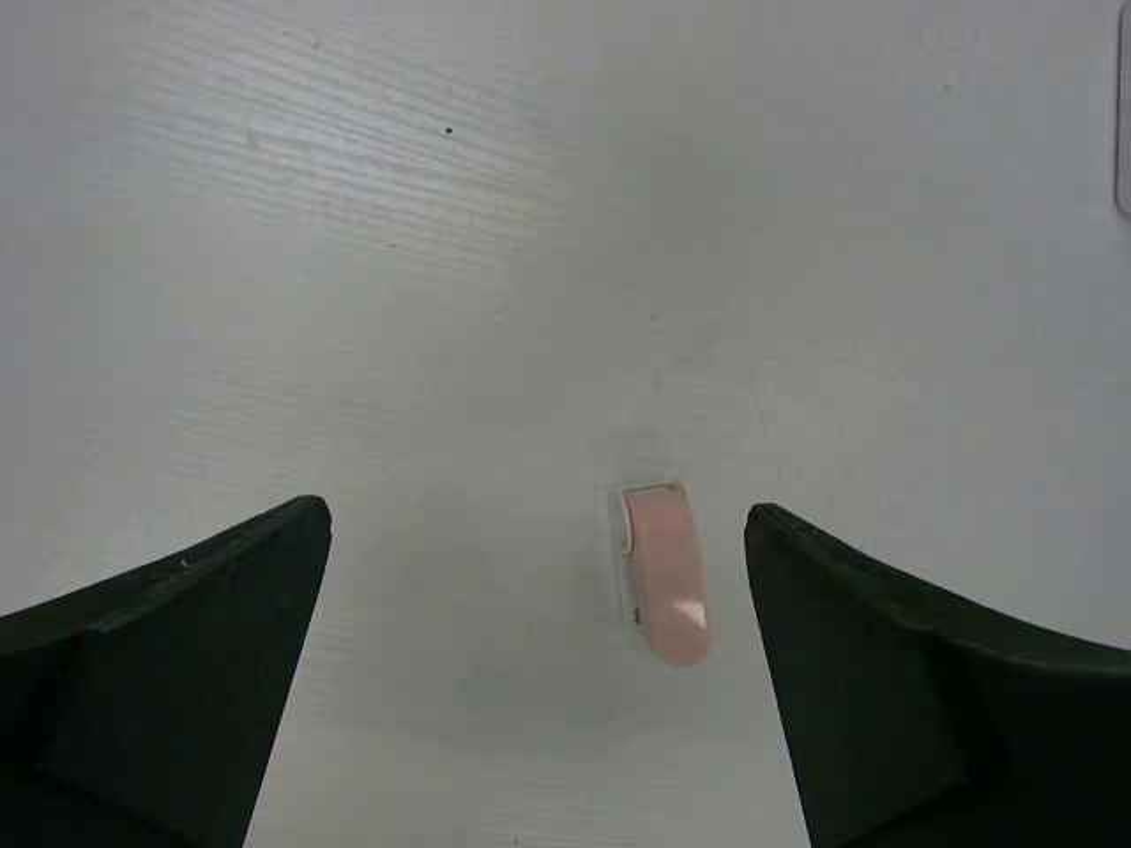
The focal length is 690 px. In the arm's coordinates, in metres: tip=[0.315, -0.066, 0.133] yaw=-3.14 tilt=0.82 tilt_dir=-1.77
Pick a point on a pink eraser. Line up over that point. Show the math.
Pink eraser: pixel (661, 525)
Where the gripper would land: (482, 453)
Offset right in the image ≈ 0.063 m
Offset up in the image ≈ -0.024 m
Image right, in the arm's axes = (cos(yaw), sin(yaw)) = (cos(-3.14), sin(-3.14)) = (-1.000, -0.002)
Image up, in the arm's axes = (-sin(yaw), cos(yaw)) = (0.002, -1.000)
Move = offset right × image right + offset up × image up = 0.063 × (-1.000, -0.002) + (-0.024) × (0.002, -1.000) = (-0.063, 0.024) m
Goal = tip + move = (0.315, -0.066) + (-0.063, 0.024) = (0.252, -0.042) m
Length of the move = √((-0.063)² + 0.024²) = 0.067 m
Lined up already (within 0.02 m)? 0.067 ≥ 0.02, so no
